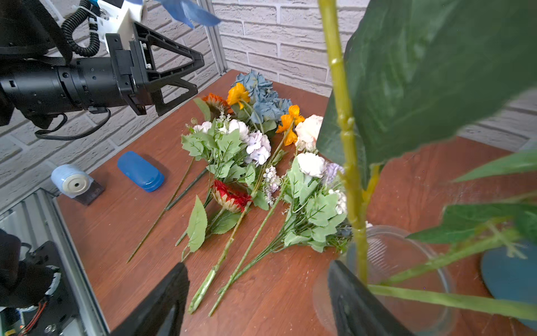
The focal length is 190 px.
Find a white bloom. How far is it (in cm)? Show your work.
Pixel: (310, 161)
Edges: (298, 163), (324, 166)
Apparent size = sqrt((324 - 298)^2 + (166 - 163)^2) = 26 px
Physical size ≈ 4.3 cm
Depth = focal length * physical size / apparent size = 190 * 4.3 / 26 = 31.4 cm
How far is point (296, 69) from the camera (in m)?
0.625
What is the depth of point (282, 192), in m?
0.373
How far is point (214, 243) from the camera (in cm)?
37.0
